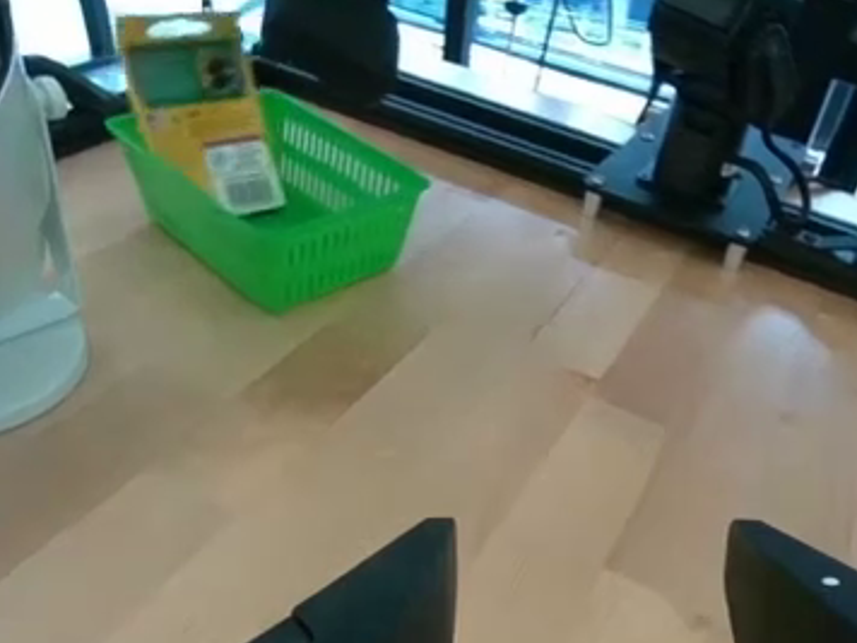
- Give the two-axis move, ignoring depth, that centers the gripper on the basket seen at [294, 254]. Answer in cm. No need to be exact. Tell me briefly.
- Roughly 12 centimeters left and 0 centimeters up.
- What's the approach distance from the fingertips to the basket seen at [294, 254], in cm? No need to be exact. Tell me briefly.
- About 30 centimeters.
